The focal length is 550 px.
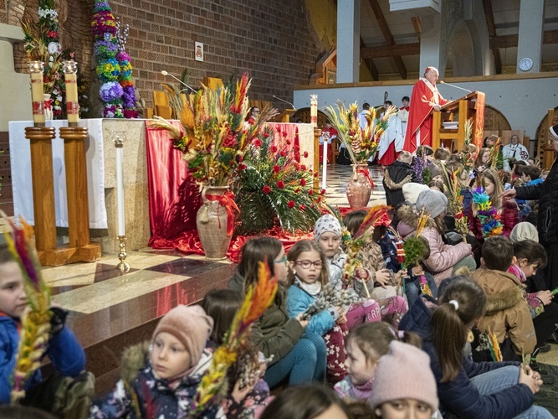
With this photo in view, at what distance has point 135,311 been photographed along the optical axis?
252 cm

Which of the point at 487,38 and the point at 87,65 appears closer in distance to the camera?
the point at 87,65

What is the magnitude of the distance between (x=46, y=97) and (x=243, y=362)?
3.77 metres

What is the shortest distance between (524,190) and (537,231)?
21.2 inches

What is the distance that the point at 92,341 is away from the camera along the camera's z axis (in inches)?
82.9

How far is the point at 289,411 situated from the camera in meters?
1.14

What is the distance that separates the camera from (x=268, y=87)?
41.6ft

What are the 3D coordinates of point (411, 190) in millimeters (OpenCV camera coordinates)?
(1084, -155, 4502)

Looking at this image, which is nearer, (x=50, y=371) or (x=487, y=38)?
(x=50, y=371)

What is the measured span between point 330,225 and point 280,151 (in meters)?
1.93

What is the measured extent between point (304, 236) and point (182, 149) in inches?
47.3

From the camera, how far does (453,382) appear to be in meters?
1.87

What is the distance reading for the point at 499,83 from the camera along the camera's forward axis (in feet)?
36.3

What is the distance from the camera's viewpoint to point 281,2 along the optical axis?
13083 millimetres

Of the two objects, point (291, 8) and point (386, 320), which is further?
point (291, 8)

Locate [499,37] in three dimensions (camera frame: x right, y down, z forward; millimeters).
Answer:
(6790, -5309, 16999)

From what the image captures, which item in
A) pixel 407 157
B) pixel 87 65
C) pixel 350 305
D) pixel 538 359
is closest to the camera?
pixel 350 305

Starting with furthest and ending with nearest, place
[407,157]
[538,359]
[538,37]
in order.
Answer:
[538,37]
[407,157]
[538,359]

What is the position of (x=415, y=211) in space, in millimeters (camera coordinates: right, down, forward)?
(882, 13, 3550)

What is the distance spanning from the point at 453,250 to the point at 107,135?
2.37 metres

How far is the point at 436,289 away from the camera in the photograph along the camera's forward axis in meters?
3.26

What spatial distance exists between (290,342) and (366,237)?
0.82 meters

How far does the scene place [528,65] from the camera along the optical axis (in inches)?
454
